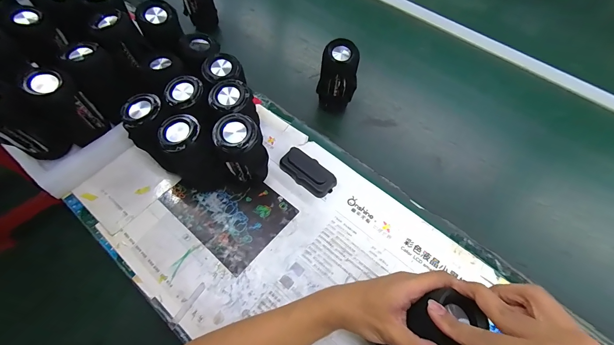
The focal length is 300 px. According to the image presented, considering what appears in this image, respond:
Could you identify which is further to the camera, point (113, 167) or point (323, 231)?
point (113, 167)

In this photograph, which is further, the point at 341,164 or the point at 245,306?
the point at 341,164

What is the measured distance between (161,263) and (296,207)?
0.231 metres

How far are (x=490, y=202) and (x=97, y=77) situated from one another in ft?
2.892

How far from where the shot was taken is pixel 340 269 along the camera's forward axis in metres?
0.463

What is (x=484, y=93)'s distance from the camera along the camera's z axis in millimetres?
736

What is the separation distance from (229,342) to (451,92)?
0.741 meters

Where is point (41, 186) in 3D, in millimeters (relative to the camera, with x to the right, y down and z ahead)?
(-434, 23, 484)

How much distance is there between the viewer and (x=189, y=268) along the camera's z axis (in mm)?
461

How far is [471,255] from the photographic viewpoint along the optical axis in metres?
0.477

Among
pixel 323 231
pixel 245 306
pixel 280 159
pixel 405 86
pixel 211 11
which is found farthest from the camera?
pixel 405 86

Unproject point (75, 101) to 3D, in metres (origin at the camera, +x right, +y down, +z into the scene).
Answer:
(-0.365, -0.112, 0.465)

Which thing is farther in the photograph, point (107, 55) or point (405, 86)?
point (405, 86)

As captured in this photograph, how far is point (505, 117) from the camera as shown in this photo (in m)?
0.736

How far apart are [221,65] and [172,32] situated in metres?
0.116

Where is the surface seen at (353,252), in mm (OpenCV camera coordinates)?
(75, 130, 477)

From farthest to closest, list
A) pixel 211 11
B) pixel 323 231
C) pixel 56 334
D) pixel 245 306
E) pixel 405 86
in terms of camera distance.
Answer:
pixel 56 334 → pixel 405 86 → pixel 211 11 → pixel 323 231 → pixel 245 306

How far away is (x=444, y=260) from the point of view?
18.58 inches

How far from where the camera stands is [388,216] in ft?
1.665

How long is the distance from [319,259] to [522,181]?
0.596 meters

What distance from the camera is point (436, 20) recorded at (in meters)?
0.784

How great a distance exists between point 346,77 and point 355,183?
197 millimetres

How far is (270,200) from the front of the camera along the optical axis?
0.520 meters
